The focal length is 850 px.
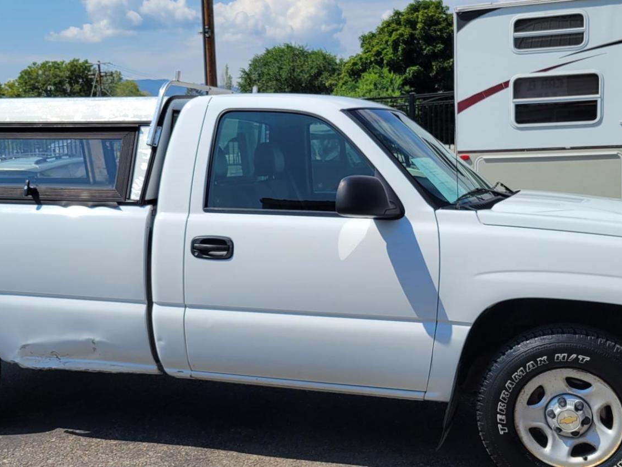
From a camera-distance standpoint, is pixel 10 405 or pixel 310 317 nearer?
pixel 310 317

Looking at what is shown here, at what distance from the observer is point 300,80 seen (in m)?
61.4

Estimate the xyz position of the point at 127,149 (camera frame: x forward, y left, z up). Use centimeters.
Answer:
(435, 95, 43)

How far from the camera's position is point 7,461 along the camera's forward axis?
4306 mm

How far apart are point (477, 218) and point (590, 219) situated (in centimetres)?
48

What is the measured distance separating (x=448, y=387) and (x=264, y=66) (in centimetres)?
5865

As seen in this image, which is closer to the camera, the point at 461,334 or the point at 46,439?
the point at 461,334

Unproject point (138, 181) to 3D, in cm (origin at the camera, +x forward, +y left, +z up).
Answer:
(427, 87, 26)

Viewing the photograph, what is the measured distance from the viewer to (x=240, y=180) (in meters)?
4.20

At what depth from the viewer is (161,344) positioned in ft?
13.9

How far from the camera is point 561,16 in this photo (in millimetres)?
8327

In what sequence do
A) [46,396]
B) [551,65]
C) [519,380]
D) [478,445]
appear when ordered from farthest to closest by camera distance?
[551,65], [46,396], [478,445], [519,380]

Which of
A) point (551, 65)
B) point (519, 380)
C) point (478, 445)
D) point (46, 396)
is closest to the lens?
point (519, 380)

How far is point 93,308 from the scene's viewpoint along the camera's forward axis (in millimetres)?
4322

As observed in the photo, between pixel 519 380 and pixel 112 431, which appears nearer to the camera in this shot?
pixel 519 380

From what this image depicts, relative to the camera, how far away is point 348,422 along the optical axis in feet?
16.1

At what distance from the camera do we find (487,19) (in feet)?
28.0

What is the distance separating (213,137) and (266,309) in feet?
2.97

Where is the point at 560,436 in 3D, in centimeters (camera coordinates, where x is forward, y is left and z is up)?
(384, -111, -90)

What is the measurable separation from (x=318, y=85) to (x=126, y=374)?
5649cm

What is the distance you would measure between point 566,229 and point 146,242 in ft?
6.44

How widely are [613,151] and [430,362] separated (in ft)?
17.5

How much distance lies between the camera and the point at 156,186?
14.0 feet
